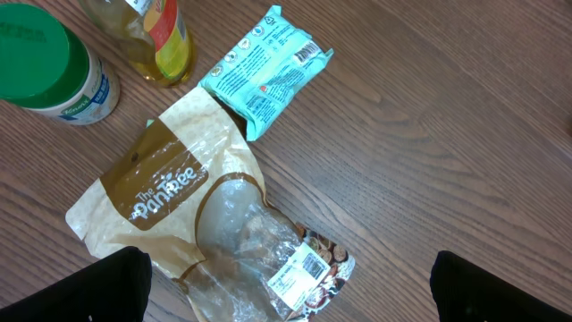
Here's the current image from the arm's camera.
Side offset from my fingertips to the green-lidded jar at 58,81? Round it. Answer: Left by 15 centimeters.
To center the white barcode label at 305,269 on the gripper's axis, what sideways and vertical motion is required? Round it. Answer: Right by 2 centimeters, down by 12 centimeters.
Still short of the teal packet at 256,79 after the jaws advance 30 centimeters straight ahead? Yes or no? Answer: No.
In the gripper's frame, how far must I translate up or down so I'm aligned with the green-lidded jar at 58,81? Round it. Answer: Up by 4 centimeters.
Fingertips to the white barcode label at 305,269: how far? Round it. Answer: ~17 centimeters.
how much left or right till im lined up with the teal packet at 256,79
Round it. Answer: Left by 3 centimeters.
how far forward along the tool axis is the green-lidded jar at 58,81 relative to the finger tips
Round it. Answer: ~13 centimeters.
